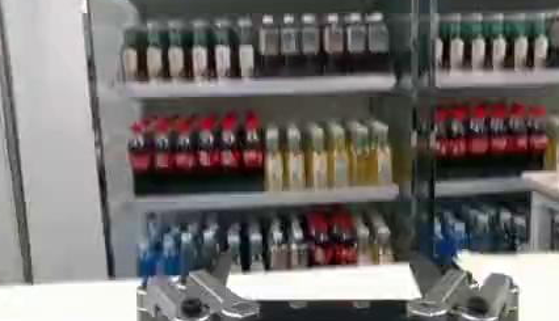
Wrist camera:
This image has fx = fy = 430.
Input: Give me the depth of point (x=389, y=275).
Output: about 0.64 metres
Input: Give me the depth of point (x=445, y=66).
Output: about 1.44 metres
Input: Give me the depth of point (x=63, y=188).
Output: about 2.00 metres
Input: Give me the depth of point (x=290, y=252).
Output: about 1.43 metres
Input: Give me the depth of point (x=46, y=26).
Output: about 1.90 metres
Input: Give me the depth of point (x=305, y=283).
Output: about 0.62 metres
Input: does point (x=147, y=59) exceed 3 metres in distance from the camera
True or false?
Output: false
